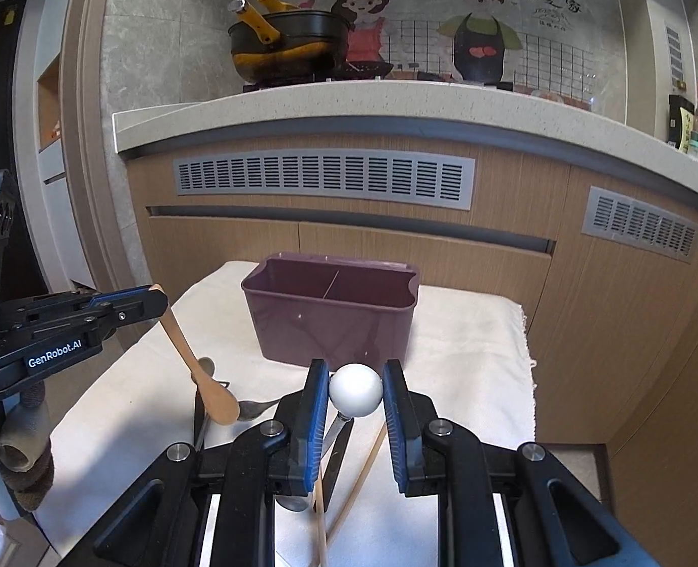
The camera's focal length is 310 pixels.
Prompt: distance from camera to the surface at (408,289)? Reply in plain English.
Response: It's roughly 0.321 m from the lens.

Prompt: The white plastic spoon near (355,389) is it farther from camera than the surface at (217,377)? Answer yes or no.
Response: no

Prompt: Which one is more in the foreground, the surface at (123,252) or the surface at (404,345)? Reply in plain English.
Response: That's the surface at (404,345).

